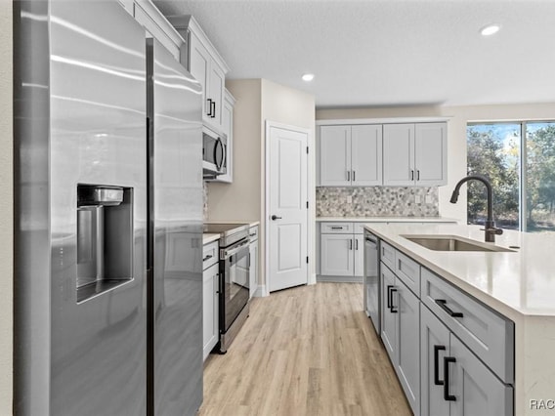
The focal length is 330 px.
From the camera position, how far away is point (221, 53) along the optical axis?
3343 millimetres

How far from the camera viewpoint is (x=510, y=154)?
5.10 m

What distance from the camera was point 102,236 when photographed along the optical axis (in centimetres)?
96

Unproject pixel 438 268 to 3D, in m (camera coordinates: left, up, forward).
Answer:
(-0.56, -0.21, 1.13)

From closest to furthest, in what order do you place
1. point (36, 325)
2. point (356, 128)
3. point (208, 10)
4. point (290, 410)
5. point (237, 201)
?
point (36, 325) < point (290, 410) < point (208, 10) < point (237, 201) < point (356, 128)

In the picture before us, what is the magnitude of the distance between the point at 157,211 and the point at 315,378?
1.53 meters

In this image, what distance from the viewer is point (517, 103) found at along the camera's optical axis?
4924mm

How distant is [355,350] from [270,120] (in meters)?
2.79

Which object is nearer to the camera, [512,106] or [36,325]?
[36,325]

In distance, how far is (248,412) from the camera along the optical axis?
172cm

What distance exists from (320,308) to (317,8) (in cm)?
274

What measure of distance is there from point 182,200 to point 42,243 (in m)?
0.64

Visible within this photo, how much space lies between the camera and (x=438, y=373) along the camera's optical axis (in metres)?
1.18

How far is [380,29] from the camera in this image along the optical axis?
281 cm

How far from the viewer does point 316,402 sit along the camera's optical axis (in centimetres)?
179

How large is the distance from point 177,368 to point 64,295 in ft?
2.37

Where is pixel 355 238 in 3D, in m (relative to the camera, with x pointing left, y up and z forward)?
(-1.10, -0.44, 4.64)

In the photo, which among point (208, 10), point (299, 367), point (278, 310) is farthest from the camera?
point (278, 310)

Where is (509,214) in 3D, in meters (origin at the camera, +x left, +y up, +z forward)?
(-3.64, -0.10, 5.05)

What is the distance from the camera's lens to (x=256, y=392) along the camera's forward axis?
1.90 metres

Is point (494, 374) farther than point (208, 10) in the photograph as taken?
No

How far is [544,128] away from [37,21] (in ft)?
21.1
